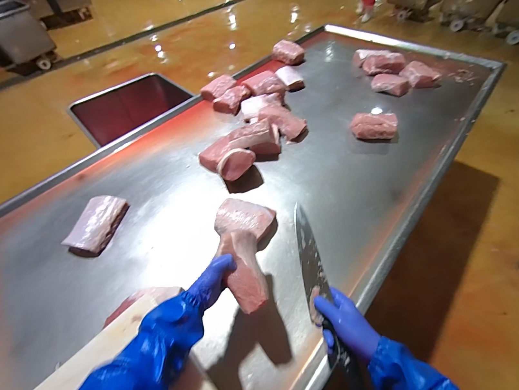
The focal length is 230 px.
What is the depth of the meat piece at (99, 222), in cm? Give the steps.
Opposite edges: (115, 196), (76, 255)
True size ≈ 22.8 cm
Size in pixels = √((115 − 76)² + (255 − 196)²) = 71 px
Distance = focal length × true size ÷ size in pixels = 230 × 22.8 ÷ 71 = 73.9 cm
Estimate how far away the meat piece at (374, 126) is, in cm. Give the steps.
Opposite edges: (350, 126), (397, 126)
True size ≈ 19.2 cm
Size in pixels = 397 − 350 = 47 px
Distance = focal length × true size ÷ size in pixels = 230 × 19.2 ÷ 47 = 94.0 cm
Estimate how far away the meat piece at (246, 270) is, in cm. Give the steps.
Opposite edges: (231, 231), (250, 313)
True size ≈ 17.5 cm
Size in pixels = √((250 − 231)² + (313 − 231)²) = 84 px
Distance = focal length × true size ÷ size in pixels = 230 × 17.5 ÷ 84 = 47.9 cm
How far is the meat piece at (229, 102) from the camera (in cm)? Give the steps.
Opposite edges: (215, 111), (247, 88)
True size ≈ 19.4 cm
Size in pixels = √((247 − 215)² + (111 − 88)²) = 39 px
Distance = focal length × true size ÷ size in pixels = 230 × 19.4 ÷ 39 = 114.4 cm
